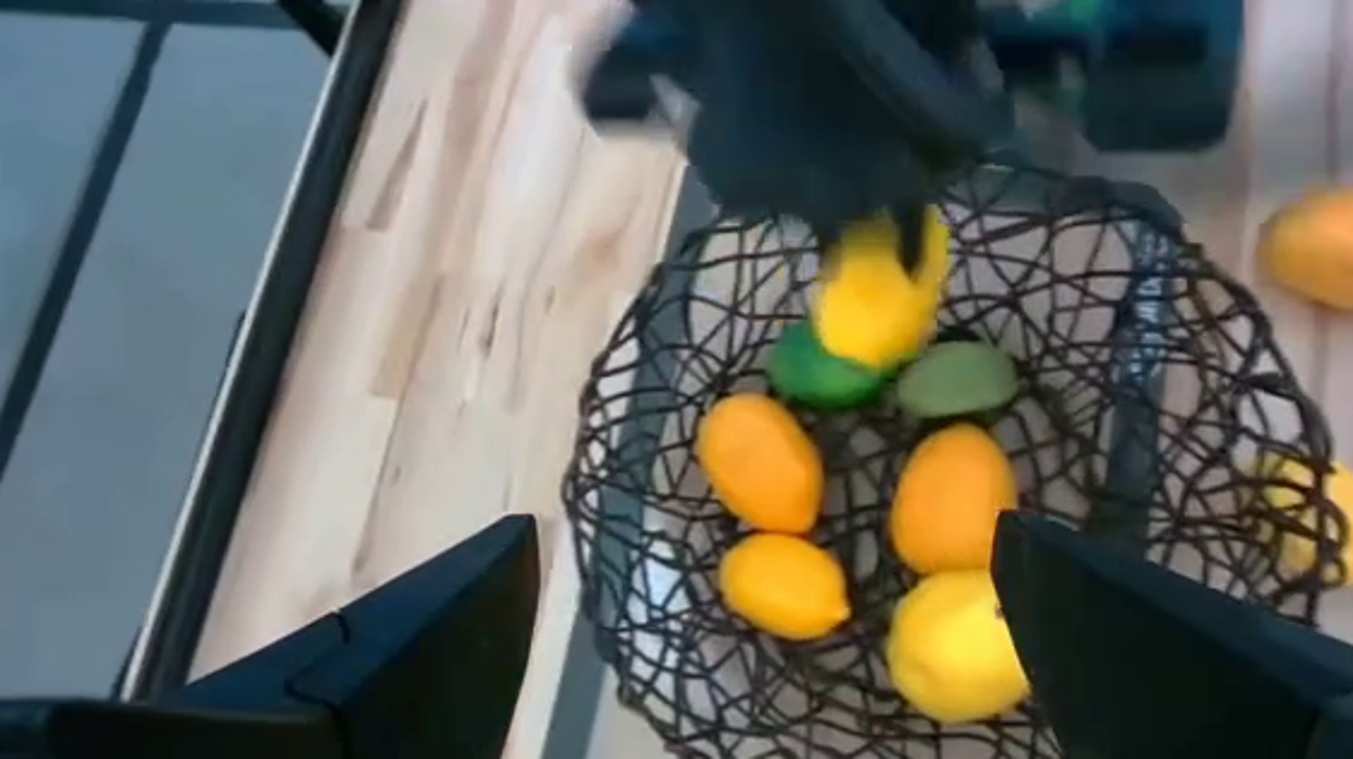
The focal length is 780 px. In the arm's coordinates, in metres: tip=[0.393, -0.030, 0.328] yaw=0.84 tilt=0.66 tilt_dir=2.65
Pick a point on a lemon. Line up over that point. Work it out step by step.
Lemon: at (952, 656)
Spot straight below the gripper: (825, 619)
Offset right in the image ≈ 0.055 m
Offset up in the image ≈ -0.018 m
Image right, in the arm's axes = (cos(yaw), sin(yaw)) = (cos(0.84), sin(0.84)) = (0.667, 0.745)
Image up, in the arm's axes = (-sin(yaw), cos(yaw)) = (-0.745, 0.667)
Move = offset right · image right + offset up · image up = 0.055 · (0.667, 0.745) + (-0.018) · (-0.745, 0.667) = (0.050, 0.029) m
Goal = tip + move = (0.393, -0.030) + (0.050, 0.029) = (0.443, -0.001) m
Distance to move = √(0.050² + 0.029²) = 0.058 m
Lined up before moving (within 0.02 m)? 0.058 ≥ 0.02, so no
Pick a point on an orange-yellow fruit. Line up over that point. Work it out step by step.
Orange-yellow fruit: at (760, 457)
Spot straight below the gripper: (825, 619)
Offset right in the image ≈ -0.029 m
Offset up in the image ≈ 0.079 m
Image right, in the arm's axes = (cos(yaw), sin(yaw)) = (cos(0.84), sin(0.84)) = (0.667, 0.745)
Image up, in the arm's axes = (-sin(yaw), cos(yaw)) = (-0.745, 0.667)
Move = offset right · image right + offset up · image up = -0.029 · (0.667, 0.745) + 0.079 · (-0.745, 0.667) = (-0.078, 0.031) m
Goal = tip + move = (0.393, -0.030) + (-0.078, 0.031) = (0.315, 0.001) m
Distance to move = √((-0.078)² + 0.031²) = 0.084 m
Lined up before moving (within 0.02 m)? 0.084 ≥ 0.02, so no
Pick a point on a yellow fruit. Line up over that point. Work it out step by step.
Yellow fruit: at (779, 575)
Spot straight below the gripper: (825, 619)
Offset right in the image ≈ -0.022 m
Offset up in the image ≈ 0.021 m
Image right, in the arm's axes = (cos(yaw), sin(yaw)) = (cos(0.84), sin(0.84)) = (0.667, 0.745)
Image up, in the arm's axes = (-sin(yaw), cos(yaw)) = (-0.745, 0.667)
Move = offset right · image right + offset up · image up = -0.022 · (0.667, 0.745) + 0.021 · (-0.745, 0.667) = (-0.030, -0.002) m
Goal = tip + move = (0.393, -0.030) + (-0.030, -0.002) = (0.363, -0.032) m
Distance to move = √((-0.030)² + (-0.002)²) = 0.030 m
Lined up before moving (within 0.02 m)? 0.030 ≥ 0.02, so no
